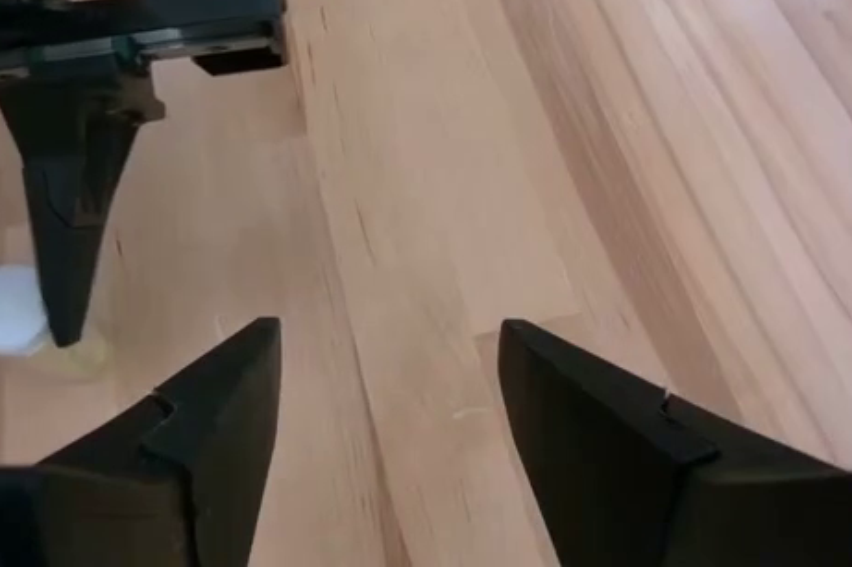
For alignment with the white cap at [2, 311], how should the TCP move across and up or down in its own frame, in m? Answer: left: 0.111, then down: 0.026
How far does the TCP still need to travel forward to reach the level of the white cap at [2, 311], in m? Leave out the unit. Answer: 0.060
